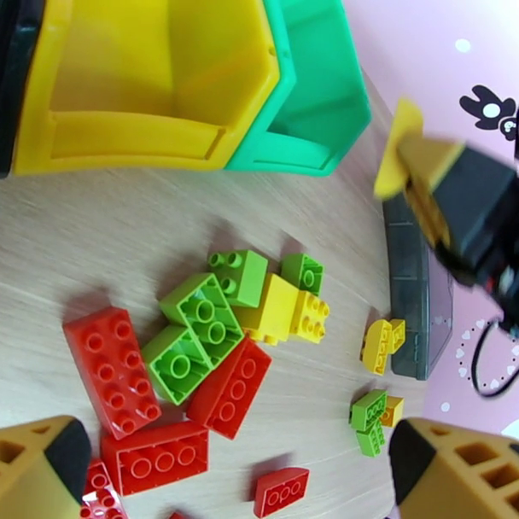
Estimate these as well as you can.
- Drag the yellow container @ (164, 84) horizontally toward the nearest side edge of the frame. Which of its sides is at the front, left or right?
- left
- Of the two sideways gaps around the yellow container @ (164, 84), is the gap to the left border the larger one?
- no
